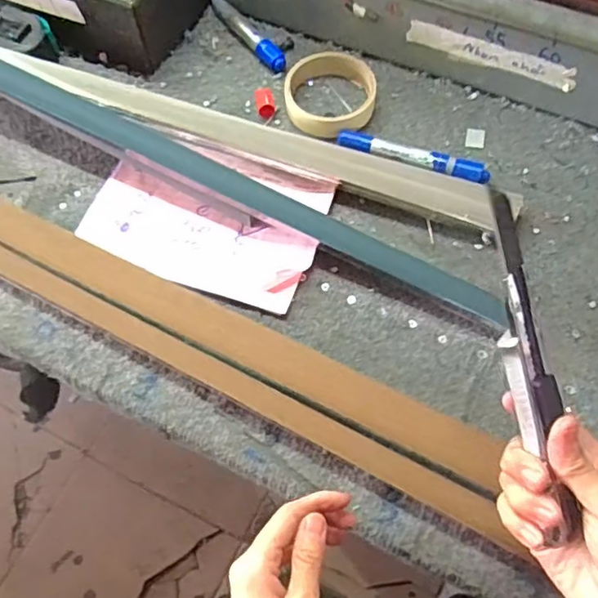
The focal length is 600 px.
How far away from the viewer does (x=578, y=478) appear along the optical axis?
1.002ft

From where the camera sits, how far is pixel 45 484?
134.4 centimetres

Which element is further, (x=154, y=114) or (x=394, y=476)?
(x=154, y=114)

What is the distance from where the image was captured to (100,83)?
0.55 m

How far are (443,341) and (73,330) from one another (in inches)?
11.63

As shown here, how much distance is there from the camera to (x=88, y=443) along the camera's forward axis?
4.507 ft

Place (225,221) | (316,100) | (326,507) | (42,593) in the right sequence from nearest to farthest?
(326,507), (225,221), (316,100), (42,593)

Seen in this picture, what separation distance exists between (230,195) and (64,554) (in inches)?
41.64

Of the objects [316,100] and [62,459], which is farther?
[62,459]

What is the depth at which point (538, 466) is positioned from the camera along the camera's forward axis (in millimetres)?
309

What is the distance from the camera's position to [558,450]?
1.015ft

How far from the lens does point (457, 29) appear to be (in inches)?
21.00

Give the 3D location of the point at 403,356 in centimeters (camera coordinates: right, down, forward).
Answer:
(8.2, 4.5, 46.9)

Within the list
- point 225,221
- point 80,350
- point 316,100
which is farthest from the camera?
point 316,100

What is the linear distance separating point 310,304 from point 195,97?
25.1 cm

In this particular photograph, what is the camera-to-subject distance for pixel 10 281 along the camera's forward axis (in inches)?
19.75

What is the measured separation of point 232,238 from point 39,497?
108.3 cm

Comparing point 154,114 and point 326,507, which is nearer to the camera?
point 326,507

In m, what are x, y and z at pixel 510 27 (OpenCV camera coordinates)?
(0.180, -0.230, 0.511)

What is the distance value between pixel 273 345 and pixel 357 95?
0.911 feet

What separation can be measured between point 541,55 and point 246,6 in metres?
0.29

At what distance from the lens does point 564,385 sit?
454 mm

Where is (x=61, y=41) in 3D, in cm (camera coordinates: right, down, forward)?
(-23.8, -25.9, 60.6)
